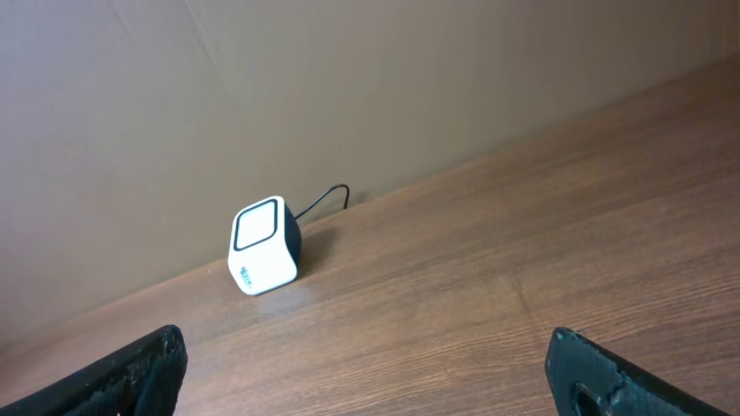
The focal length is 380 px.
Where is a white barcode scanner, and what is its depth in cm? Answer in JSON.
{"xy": [266, 231], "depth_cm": 52.1}
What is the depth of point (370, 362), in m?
0.334
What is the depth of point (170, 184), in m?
0.656
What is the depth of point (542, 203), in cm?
42.5
